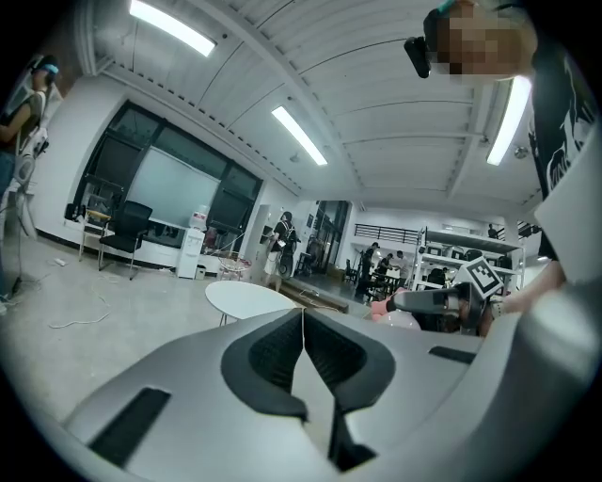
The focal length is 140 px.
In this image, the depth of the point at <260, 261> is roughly 3.07 meters.
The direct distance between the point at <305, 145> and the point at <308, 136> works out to 0.19 meters.
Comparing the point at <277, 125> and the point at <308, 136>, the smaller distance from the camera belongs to the point at <308, 136>.
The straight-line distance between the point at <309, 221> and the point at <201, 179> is 3.50 meters.
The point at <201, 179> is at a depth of 2.48 meters.
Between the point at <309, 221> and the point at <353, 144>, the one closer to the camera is the point at <353, 144>.
